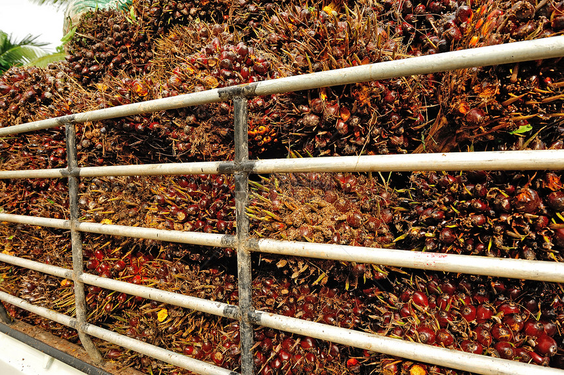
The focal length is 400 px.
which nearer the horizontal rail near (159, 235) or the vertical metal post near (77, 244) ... horizontal rail
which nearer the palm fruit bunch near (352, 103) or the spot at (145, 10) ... palm fruit bunch near (352, 103)
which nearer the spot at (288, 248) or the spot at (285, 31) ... spot at (288, 248)
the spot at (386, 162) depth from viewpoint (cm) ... 65.6
